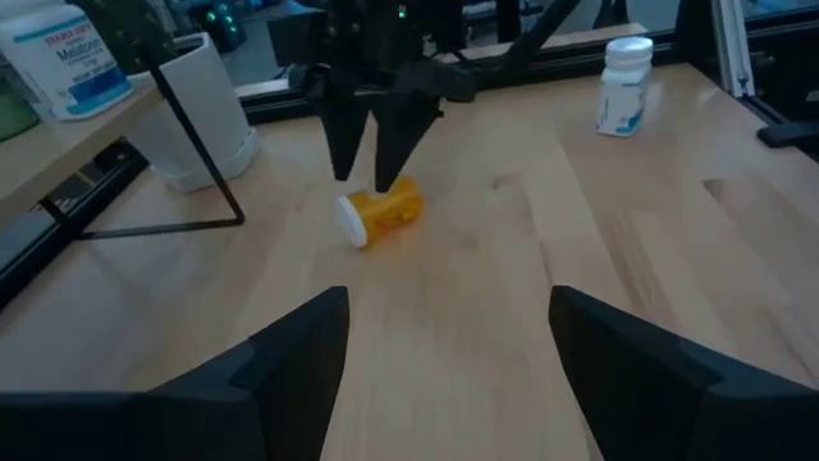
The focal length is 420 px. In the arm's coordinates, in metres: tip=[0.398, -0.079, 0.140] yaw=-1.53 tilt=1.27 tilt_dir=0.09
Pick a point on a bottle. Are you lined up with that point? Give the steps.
Bottle: pixel (381, 214)
Spot straight below the gripper: below the picture
Error right in the picture ≈ -0.055 m
Error up in the picture ≈ 0.208 m
Picture right, in the arm's axes = (cos(yaw), sin(yaw)) = (cos(-1.53), sin(-1.53)) = (0.041, -0.999)
Picture up, in the arm's axes = (-sin(yaw), cos(yaw)) = (0.999, 0.041)
Move = error right · picture right + error up · picture up = -0.055 · (0.041, -0.999) + 0.208 · (0.999, 0.041) = (0.206, 0.063) m
Goal = tip + move = (0.398, -0.079) + (0.206, 0.063) = (0.604, -0.016) m
Length of the move = √(0.206² + 0.063²) = 0.215 m
Lined up (within 0.02 m)? 0.215 ≥ 0.02, so no
